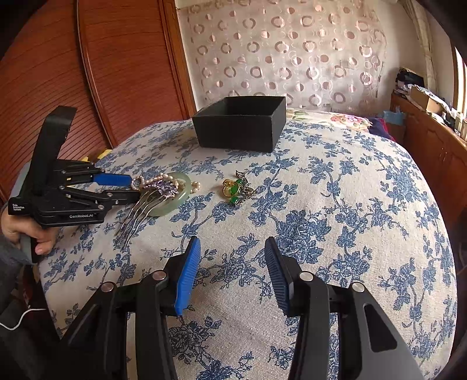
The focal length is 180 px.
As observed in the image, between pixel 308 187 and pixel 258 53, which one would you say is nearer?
pixel 308 187

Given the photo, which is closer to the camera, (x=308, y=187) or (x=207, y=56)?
(x=308, y=187)

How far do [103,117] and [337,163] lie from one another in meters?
1.04

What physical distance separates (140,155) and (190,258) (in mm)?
314

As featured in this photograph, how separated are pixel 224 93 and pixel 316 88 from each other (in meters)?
1.13

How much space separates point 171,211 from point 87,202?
0.10 m

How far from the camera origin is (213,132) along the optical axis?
26.4cm

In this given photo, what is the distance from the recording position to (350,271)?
111 mm

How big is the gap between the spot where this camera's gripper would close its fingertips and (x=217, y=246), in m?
0.03

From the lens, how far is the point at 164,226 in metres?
0.18

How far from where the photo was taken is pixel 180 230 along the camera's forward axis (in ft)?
0.56

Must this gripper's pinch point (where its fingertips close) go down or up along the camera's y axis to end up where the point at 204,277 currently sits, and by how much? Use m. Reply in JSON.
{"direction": "down", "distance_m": 0.027}

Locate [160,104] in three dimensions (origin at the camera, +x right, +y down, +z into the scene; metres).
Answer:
(-0.511, -0.654, 1.088)

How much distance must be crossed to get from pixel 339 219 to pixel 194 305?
0.486 feet

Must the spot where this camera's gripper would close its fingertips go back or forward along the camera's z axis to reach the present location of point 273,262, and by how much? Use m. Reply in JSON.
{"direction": "back", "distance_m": 0.034}

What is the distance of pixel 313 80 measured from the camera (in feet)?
4.94

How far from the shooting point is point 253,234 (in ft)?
0.51

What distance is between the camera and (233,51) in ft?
5.15

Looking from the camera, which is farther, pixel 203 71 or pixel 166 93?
pixel 203 71

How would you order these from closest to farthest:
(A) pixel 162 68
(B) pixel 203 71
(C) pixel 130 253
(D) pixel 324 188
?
(C) pixel 130 253
(D) pixel 324 188
(A) pixel 162 68
(B) pixel 203 71

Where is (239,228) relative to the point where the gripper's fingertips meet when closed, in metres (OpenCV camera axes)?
(0.005, -0.007, 0.034)

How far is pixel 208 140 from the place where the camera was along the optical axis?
279 millimetres

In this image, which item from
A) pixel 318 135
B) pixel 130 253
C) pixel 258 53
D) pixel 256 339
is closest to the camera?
pixel 256 339

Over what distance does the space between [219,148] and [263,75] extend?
194.4 centimetres

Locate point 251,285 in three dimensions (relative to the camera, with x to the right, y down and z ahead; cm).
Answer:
(1.4, 6.5, 12.2)

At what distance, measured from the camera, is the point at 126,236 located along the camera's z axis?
0.572 ft

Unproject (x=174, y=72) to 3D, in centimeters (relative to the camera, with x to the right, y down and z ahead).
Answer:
(-44.4, -95.8, 109.6)
